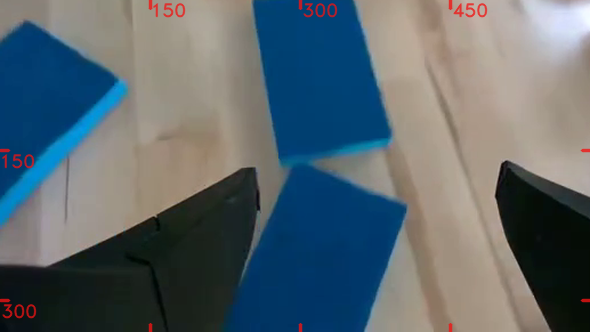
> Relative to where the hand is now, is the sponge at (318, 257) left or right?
Left.
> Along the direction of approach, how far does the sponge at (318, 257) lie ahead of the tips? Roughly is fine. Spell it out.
Fifty millimetres.
